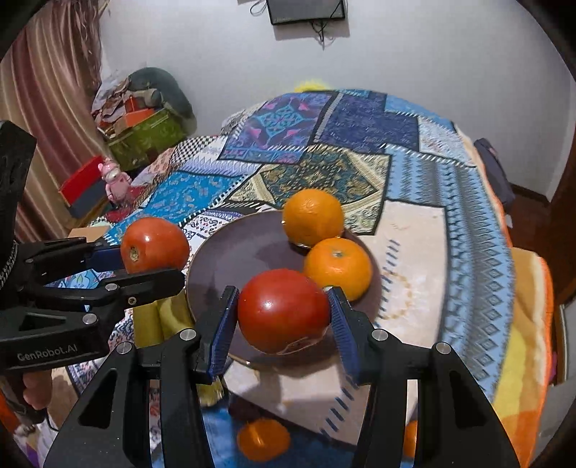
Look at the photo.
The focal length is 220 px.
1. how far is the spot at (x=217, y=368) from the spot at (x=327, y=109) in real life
The spot at (x=327, y=109) and the spot at (x=217, y=368) are 519 mm apart.
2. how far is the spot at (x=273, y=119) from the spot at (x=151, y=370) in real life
The spot at (x=151, y=370) and the spot at (x=273, y=119) are 534 mm apart.
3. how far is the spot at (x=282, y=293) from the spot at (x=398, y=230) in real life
The spot at (x=398, y=230) and the spot at (x=282, y=293) are 209 mm apart.
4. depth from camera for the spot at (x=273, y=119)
The spot at (x=273, y=119) sits 476 mm from the camera.
